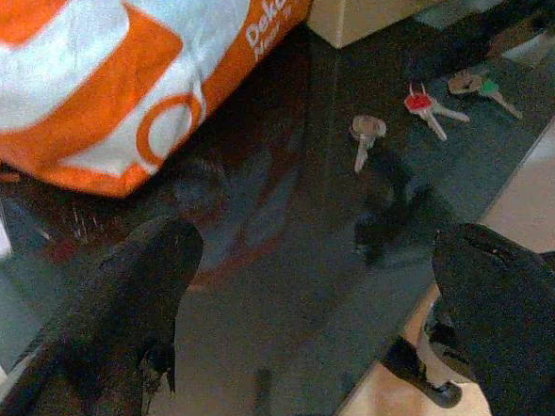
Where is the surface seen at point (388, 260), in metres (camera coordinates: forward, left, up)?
(0.262, -0.076, -0.036)

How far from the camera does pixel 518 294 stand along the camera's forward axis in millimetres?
72

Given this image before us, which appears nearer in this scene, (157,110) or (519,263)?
(519,263)

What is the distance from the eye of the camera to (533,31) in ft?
0.69

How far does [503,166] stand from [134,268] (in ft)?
1.02

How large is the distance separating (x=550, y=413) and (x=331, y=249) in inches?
7.99

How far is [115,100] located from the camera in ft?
0.74

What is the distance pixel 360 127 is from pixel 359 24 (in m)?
0.12

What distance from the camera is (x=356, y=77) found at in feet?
1.15

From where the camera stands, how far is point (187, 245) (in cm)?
9.6

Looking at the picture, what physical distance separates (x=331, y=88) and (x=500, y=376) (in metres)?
0.30

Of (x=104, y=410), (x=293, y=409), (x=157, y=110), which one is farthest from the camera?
(x=157, y=110)

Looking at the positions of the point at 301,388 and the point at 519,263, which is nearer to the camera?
the point at 519,263

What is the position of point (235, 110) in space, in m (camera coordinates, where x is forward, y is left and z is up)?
(0.331, 0.037, 0.084)

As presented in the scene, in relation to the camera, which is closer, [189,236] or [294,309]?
[189,236]

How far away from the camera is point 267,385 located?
0.23 meters

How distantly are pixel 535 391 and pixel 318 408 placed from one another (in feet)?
0.56

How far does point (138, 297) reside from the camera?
0.07 meters

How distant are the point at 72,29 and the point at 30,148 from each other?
0.08m

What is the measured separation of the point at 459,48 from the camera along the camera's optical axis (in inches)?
8.26

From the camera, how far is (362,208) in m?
0.28

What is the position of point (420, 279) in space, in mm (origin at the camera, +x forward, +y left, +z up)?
(258, -96, -48)

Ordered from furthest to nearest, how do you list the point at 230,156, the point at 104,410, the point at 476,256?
the point at 230,156 > the point at 476,256 > the point at 104,410
